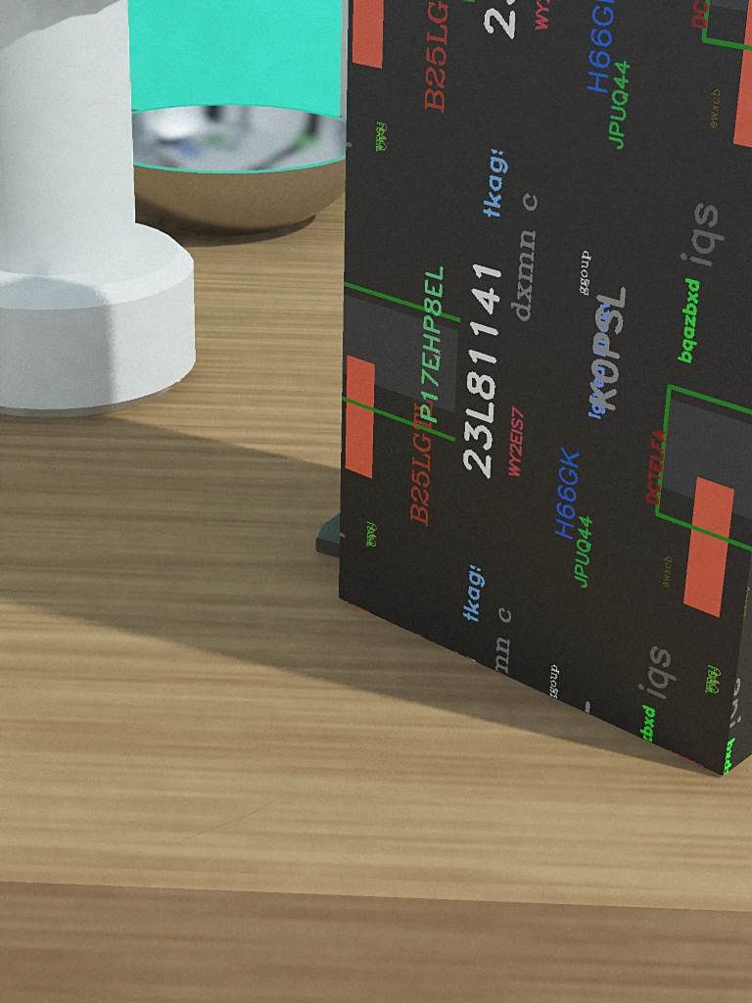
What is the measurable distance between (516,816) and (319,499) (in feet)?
0.438

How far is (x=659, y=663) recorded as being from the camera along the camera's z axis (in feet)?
1.073

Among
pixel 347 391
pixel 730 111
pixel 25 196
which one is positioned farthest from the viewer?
pixel 25 196

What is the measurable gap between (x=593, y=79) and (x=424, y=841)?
131mm

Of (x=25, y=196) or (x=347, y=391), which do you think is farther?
(x=25, y=196)

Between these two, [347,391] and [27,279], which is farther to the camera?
[27,279]

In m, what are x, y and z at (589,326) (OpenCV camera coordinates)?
(0.037, -0.031, 0.315)

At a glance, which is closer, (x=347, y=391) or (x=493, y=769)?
(x=493, y=769)

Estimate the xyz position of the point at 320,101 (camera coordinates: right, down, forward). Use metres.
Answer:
(-0.033, -0.242, 1.089)

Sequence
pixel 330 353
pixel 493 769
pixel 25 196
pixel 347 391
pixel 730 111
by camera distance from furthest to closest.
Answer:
pixel 330 353 → pixel 25 196 → pixel 347 391 → pixel 493 769 → pixel 730 111

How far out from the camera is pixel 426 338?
342 millimetres

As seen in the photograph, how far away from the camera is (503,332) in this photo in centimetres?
32.9

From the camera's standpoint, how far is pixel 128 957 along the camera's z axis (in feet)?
0.992

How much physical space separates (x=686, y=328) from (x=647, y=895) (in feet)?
0.308

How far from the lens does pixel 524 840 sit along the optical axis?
307 mm

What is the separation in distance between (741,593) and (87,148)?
225 millimetres

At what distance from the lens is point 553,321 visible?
0.320 m

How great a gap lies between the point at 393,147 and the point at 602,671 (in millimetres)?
105

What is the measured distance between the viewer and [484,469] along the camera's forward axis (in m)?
0.342

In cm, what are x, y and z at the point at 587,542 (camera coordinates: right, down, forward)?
(3.9, 0.7, 33.0)

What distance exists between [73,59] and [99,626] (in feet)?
0.507

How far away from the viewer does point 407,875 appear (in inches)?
11.71

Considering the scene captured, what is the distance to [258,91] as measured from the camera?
42.82 inches
